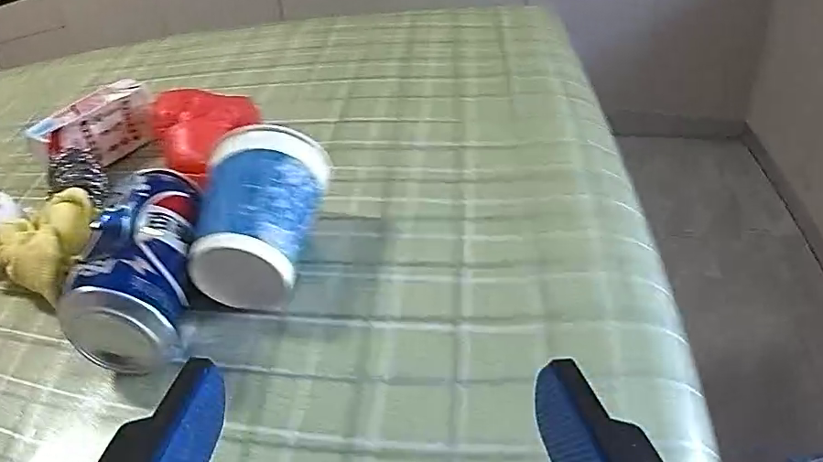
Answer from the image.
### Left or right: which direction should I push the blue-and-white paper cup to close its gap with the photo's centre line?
Right

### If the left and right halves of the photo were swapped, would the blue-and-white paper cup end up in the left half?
No

